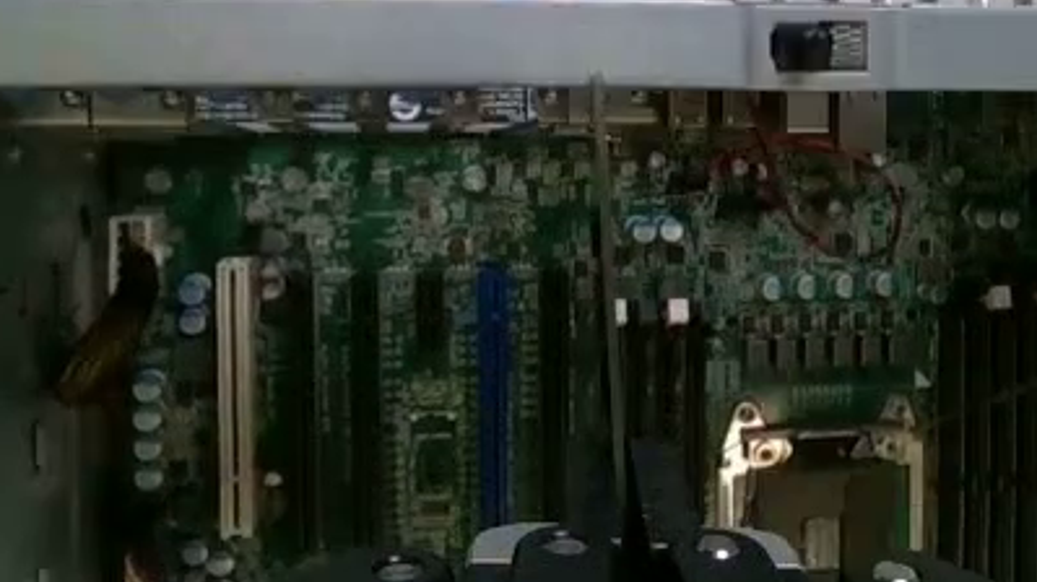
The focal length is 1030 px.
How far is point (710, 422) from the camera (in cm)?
35.6
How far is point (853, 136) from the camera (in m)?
0.33
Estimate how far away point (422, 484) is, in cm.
34.1
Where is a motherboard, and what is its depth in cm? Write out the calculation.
Location: (372, 362)
Edge pixels: (134, 373), (936, 324)
Size in pixels = √((936 - 134)² + (373 - 324)²) = 803 px
Physical size ≈ 27.6 cm
Distance from the camera = focal length · physical size / size in pixels = 1030 · 27.6 / 803 = 35.4 cm
